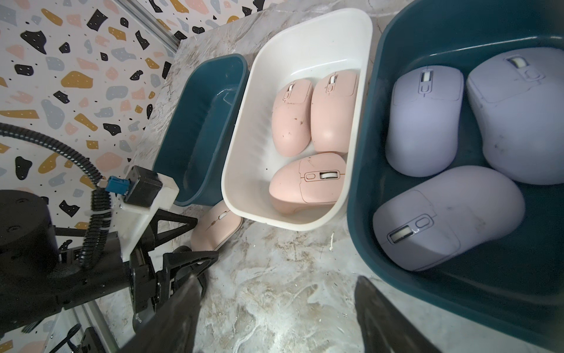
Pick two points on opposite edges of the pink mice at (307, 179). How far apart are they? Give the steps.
Actual size ≈ 5.5 cm
Edge pixels: (303, 158), (313, 207)
Apparent size = √((313 − 303)² + (207 − 158)²) = 50 px
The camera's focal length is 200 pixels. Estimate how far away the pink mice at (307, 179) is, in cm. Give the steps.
Distance from the camera = focal length × actual size / apparent size = 200 × 5.5 / 50 = 22.0 cm
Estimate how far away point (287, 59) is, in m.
0.30
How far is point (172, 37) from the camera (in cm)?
64.2
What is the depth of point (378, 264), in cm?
14.5
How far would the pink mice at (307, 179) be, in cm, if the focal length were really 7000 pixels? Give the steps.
Distance from the camera = focal length × actual size / apparent size = 7000 × 5.5 / 50 = 770.0 cm
